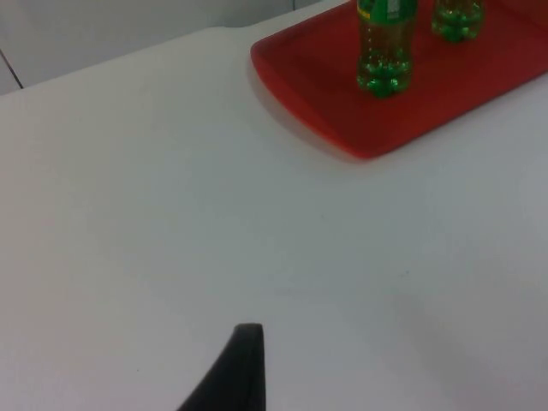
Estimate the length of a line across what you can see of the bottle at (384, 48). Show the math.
True size ≈ 5.3 cm
Edge pixels: (360, 48), (410, 48)
Apparent size = 410 - 360 = 50 px
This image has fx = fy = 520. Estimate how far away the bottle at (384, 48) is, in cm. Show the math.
Distance from the camera = focal length * true size / apparent size = 520 * 5.3 / 50 = 55.1 cm
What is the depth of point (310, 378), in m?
0.408
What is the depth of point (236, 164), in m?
0.567
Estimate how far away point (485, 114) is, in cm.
57.4
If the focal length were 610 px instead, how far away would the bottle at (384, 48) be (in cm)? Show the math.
Distance from the camera = focal length * true size / apparent size = 610 * 5.3 / 50 = 64.7 cm
